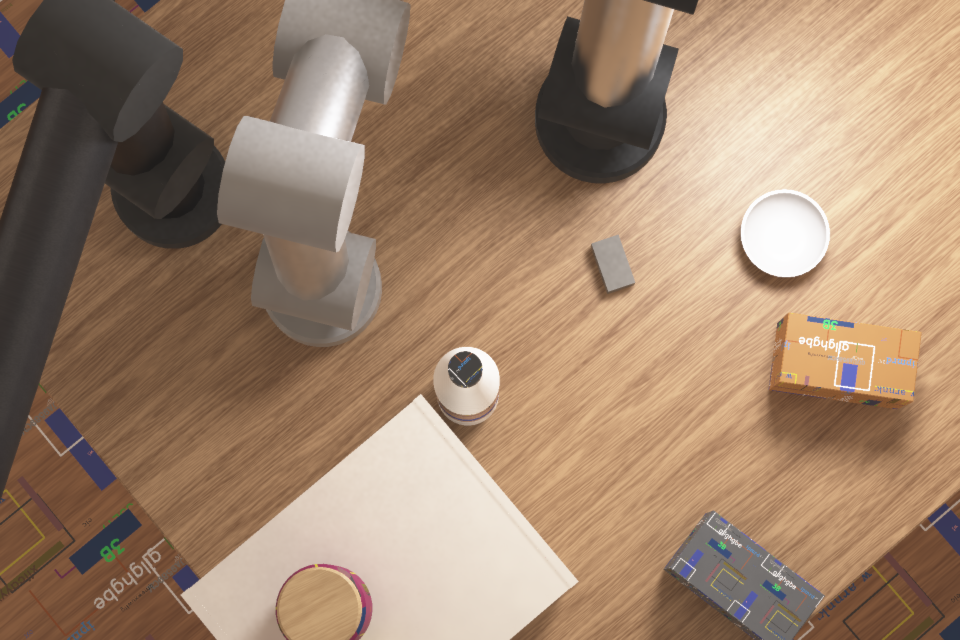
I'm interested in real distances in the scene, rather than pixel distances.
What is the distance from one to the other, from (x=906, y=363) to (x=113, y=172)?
0.748 metres

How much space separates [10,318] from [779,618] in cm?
76.0

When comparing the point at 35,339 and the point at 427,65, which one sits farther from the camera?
the point at 427,65

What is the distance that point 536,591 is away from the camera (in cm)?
169.9

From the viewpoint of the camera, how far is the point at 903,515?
195.0 cm

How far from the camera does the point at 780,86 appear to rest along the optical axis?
2007mm

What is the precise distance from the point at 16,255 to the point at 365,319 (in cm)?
47.2

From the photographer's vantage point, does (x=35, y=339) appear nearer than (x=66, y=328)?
Yes

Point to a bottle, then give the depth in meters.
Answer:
(467, 385), 1.736 meters

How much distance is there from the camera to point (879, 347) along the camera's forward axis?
1894 mm

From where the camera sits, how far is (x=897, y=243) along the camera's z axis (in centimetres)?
198.5

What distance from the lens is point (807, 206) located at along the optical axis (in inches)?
77.82

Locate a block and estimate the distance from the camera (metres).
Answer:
(612,264), 1.966 metres

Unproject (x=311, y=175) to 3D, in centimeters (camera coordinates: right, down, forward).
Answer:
(-13.0, -11.1, 155.8)

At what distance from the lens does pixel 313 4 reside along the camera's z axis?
1.662 metres

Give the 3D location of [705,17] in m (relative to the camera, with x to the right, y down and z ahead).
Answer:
(0.224, -0.301, 2.017)

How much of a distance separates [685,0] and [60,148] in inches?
19.29

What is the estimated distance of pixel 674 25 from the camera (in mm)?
2016

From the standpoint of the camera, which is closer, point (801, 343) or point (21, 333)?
point (21, 333)
